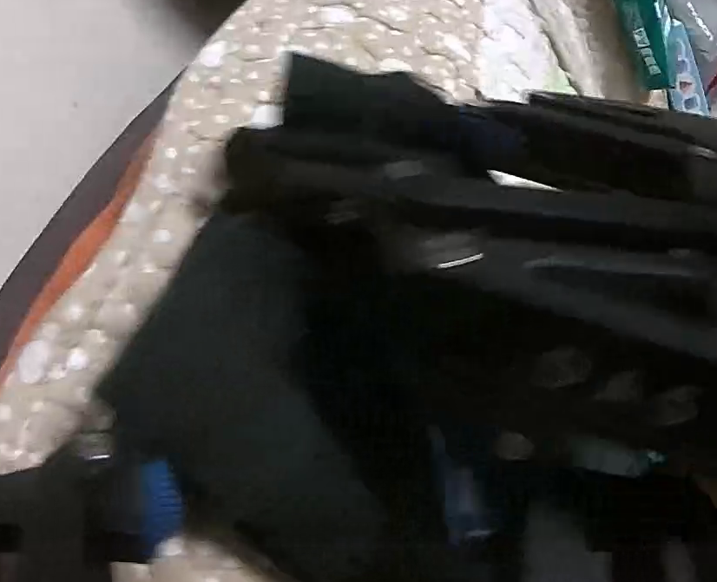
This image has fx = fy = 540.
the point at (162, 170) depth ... 5.2 inches
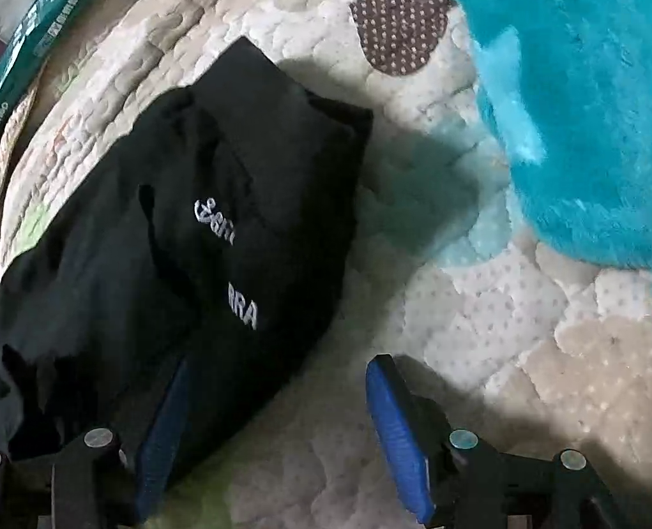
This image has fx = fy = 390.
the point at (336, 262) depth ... 5.0 inches
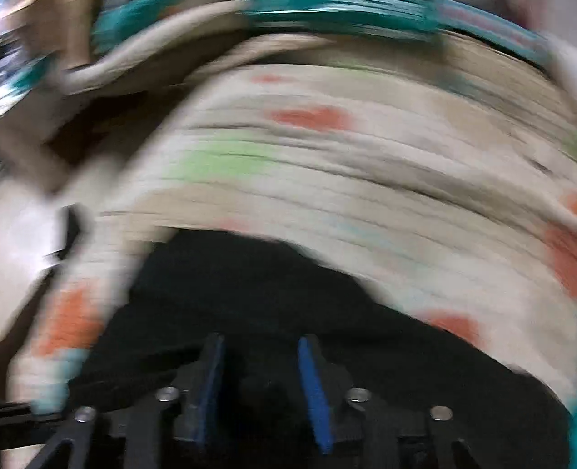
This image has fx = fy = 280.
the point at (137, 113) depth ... 42.1 inches
